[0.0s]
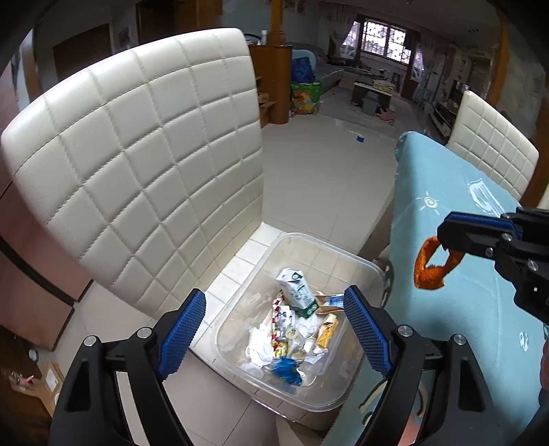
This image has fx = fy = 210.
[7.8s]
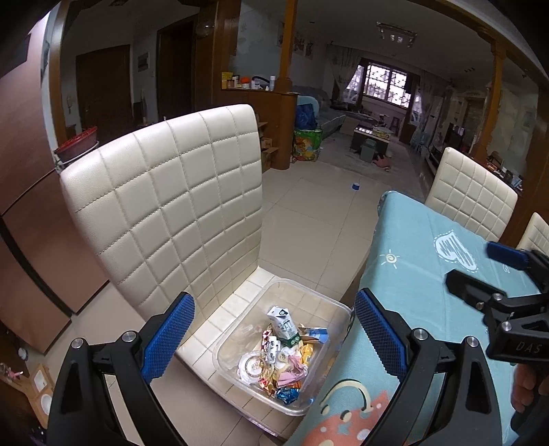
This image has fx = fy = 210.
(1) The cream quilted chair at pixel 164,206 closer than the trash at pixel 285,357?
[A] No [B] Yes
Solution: B
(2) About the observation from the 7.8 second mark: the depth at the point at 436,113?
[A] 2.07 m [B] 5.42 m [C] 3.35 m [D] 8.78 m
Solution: C
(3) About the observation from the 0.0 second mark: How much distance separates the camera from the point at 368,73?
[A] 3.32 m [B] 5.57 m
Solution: A
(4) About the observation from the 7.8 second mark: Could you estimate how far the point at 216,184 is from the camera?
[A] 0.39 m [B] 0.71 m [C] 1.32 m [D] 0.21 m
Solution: A
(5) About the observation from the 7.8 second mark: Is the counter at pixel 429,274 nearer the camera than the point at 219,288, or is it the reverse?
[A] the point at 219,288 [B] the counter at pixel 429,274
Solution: B
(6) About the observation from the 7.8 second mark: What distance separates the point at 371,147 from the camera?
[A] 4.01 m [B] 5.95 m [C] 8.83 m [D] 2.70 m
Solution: D
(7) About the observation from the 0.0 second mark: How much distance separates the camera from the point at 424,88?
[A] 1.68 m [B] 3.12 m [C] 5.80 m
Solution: B
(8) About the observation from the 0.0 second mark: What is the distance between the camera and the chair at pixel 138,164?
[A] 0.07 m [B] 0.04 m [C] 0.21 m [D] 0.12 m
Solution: C
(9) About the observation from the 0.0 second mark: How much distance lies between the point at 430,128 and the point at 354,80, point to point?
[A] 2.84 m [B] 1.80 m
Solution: B
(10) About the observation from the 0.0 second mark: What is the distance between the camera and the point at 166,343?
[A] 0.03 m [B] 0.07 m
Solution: B
